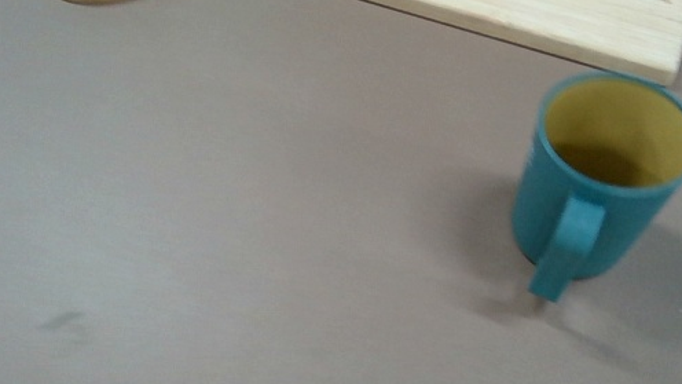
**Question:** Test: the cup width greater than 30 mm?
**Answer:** yes

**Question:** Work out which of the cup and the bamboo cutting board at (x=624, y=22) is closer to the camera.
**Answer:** the cup

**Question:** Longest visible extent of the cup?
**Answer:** roughly 119 mm

